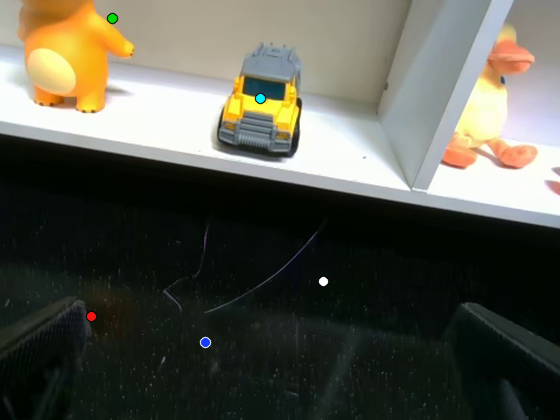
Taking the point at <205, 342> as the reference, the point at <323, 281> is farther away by 2.9 inches.
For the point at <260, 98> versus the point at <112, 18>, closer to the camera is the point at <260, 98>.
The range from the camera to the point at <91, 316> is 10.3 inches.
